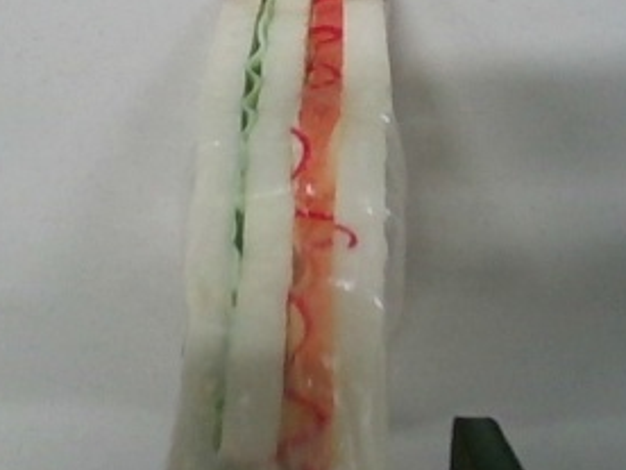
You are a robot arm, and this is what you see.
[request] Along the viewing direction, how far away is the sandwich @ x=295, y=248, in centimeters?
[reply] about 19.8 cm
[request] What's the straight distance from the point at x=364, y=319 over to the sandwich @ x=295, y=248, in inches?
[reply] about 0.8 in
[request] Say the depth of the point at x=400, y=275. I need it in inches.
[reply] about 9.7 in
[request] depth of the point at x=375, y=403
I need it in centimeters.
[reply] about 19.6 cm
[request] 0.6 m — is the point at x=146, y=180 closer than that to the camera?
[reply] yes
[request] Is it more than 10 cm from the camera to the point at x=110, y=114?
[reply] yes
